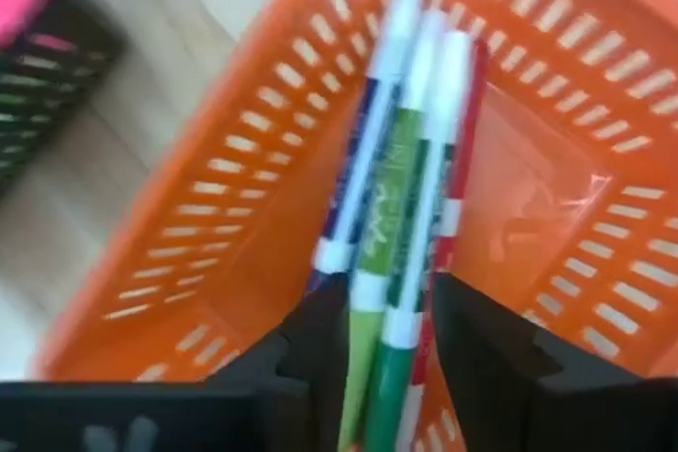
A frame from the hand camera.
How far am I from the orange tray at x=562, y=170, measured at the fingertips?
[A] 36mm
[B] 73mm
B
